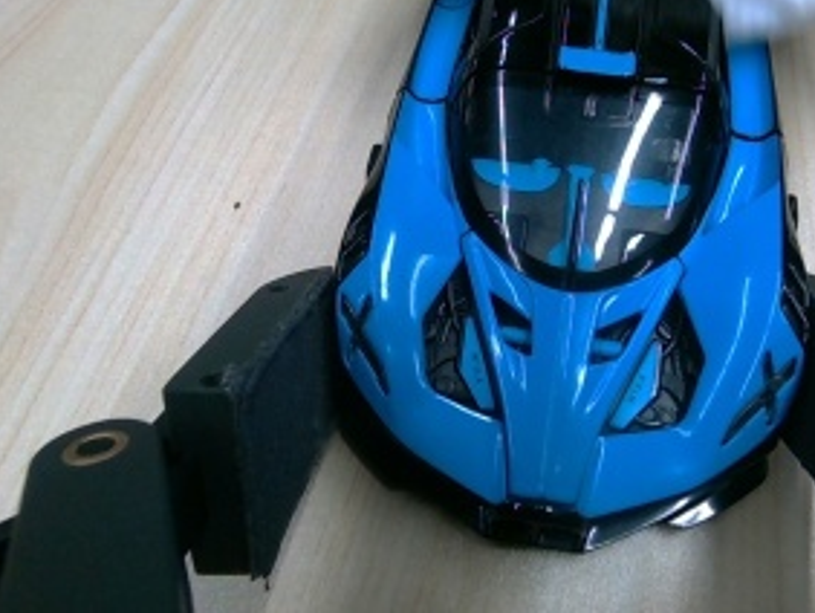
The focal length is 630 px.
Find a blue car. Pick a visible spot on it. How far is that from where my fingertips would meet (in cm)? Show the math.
Where the fingertips would meet: pixel (547, 308), depth ≈ 11.4 cm
Blue car: pixel (573, 296), depth ≈ 7.9 cm
Forward = object depth - fingertip depth = 7.9 - 11.4 = -3.5 cm
Right of the fingertips ≈ 0.0 cm
Down from the fingertips ≈ -0.4 cm
Distance = √(forward² + right² + down²) = √((-3.5)² + 0.0² + (-0.4)²) = 3.5 cm
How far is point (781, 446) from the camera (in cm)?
9.5
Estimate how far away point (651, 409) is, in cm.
7.6
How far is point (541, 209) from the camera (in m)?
0.084
